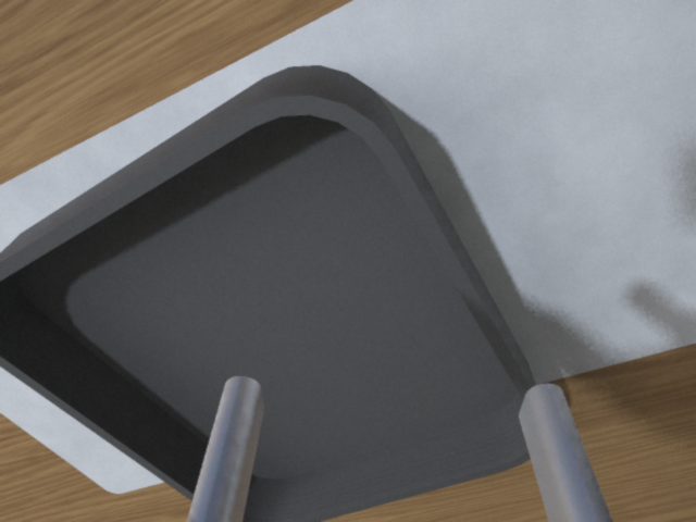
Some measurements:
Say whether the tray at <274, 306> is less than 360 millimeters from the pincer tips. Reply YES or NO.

YES

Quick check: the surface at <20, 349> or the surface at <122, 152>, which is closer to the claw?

The surface at <122, 152>

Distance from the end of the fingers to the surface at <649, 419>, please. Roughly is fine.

343 millimeters

